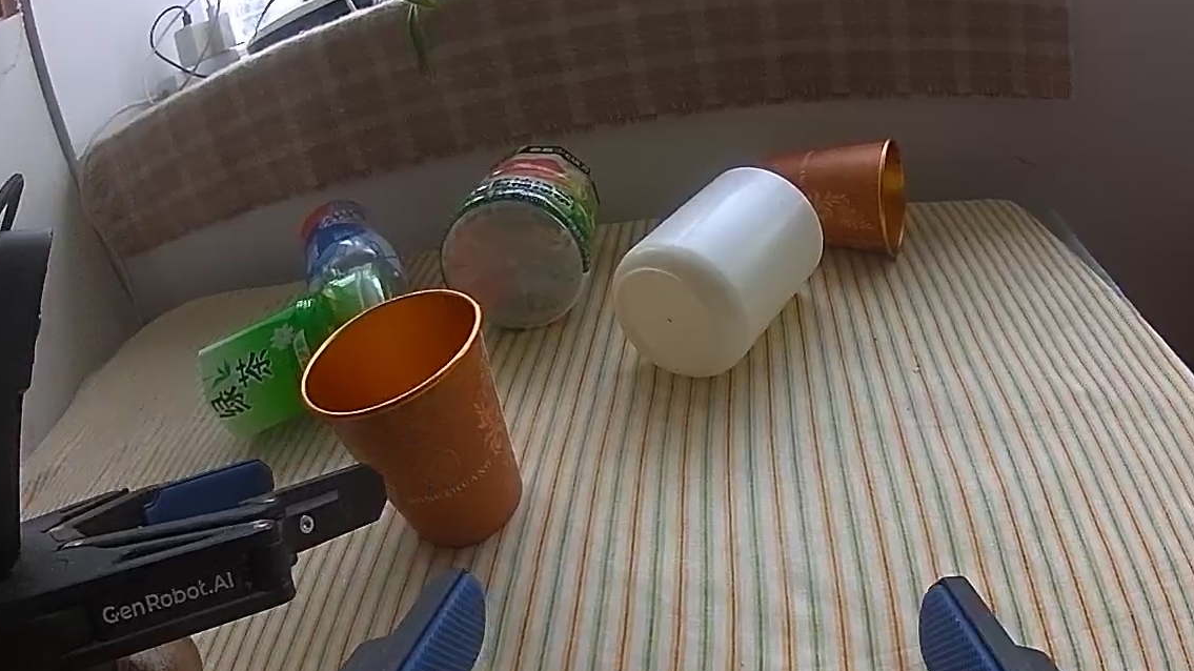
i wonder if the white jar is wider than 0.03 m
Yes
The white jar — depth (meters)?
0.283
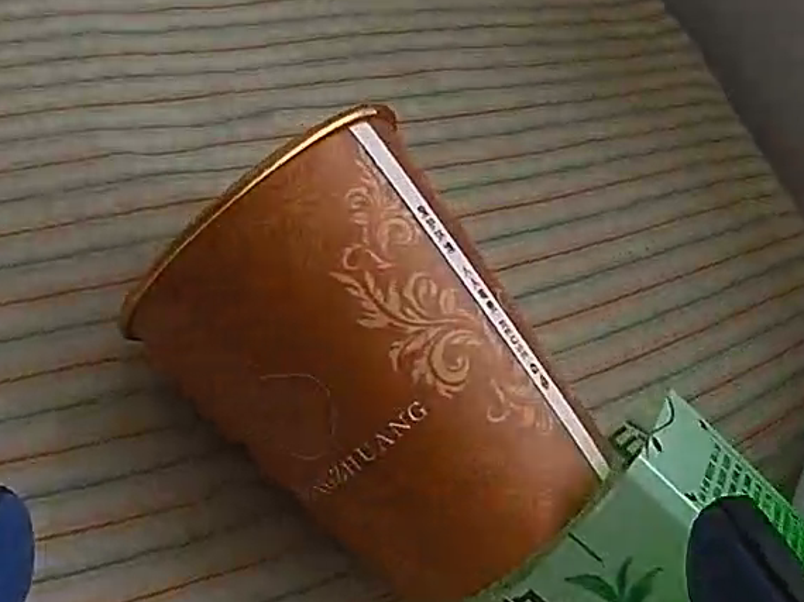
i wonder if the orange paper cup is wider than 0.04 m
Yes
The orange paper cup — depth (meters)?
0.147
